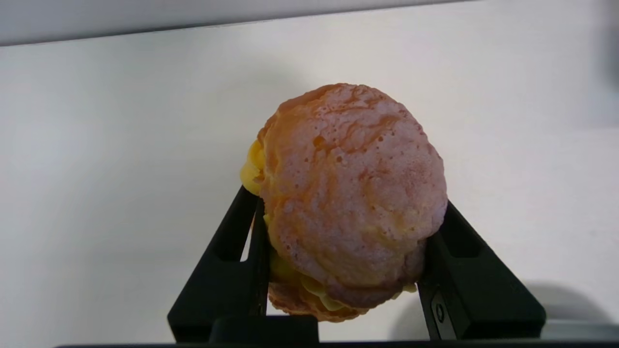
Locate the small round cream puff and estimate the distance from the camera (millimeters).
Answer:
(348, 193), 87 millimeters

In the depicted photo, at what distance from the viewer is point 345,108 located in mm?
98

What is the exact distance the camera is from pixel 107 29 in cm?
21.6

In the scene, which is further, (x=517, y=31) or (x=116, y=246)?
(x=116, y=246)

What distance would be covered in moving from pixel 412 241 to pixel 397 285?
1.4 centimetres

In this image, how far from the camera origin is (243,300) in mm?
76

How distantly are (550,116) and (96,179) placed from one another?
0.996 ft

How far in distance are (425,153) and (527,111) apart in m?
0.144

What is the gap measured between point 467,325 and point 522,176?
156 mm

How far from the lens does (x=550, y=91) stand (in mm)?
191

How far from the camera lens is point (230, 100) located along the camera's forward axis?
211 mm

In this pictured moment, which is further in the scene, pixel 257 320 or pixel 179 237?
pixel 179 237

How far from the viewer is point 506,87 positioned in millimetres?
193

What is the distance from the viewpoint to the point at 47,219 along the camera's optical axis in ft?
0.729

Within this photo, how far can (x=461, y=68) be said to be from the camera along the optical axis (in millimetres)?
197

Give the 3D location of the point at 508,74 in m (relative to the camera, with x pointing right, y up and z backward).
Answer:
(0.125, 0.064, -0.194)

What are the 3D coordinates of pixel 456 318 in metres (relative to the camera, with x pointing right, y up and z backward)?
(0.037, -0.035, -0.077)

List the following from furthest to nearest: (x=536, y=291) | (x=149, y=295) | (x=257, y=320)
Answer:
(x=149, y=295) > (x=536, y=291) > (x=257, y=320)
